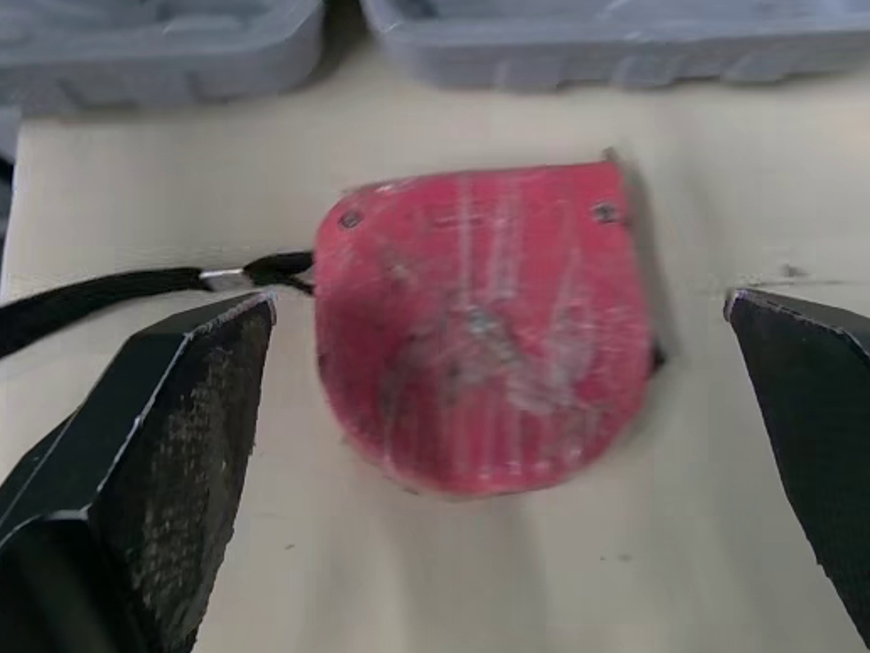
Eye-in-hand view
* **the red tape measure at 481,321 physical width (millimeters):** 61
